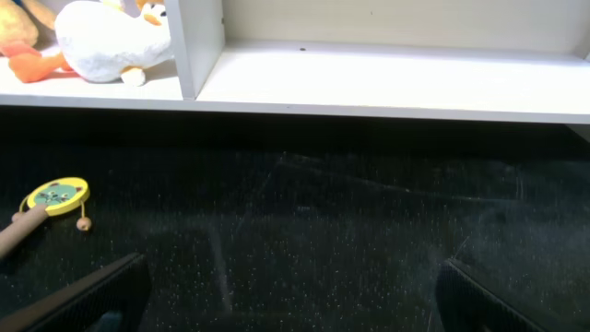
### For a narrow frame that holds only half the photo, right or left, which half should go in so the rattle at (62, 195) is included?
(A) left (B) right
(A) left

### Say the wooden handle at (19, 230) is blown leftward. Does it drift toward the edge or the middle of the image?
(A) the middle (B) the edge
(B) the edge

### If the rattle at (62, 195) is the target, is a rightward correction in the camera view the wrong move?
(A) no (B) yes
(B) yes

